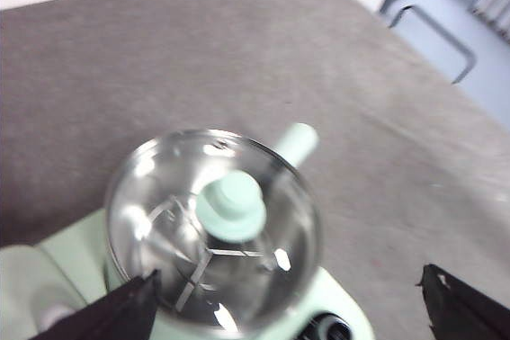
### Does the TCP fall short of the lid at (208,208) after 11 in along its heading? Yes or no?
No.

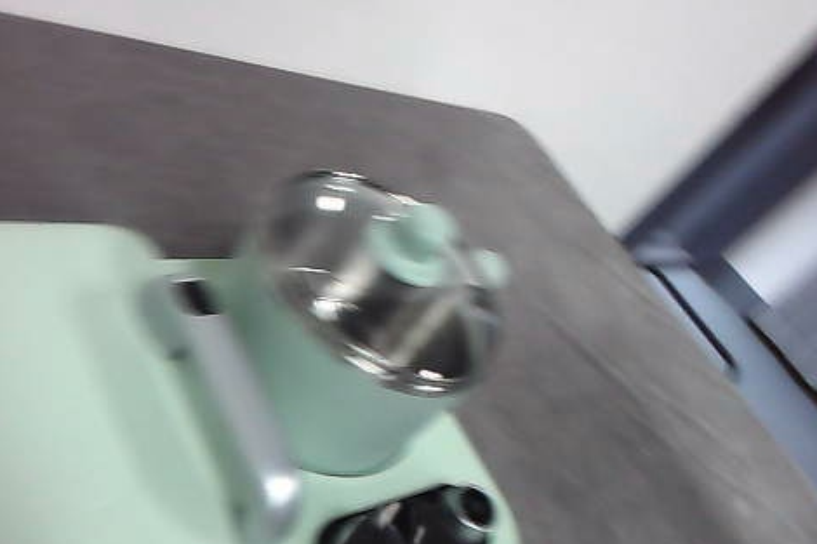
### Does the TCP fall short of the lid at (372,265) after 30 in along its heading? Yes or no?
No.

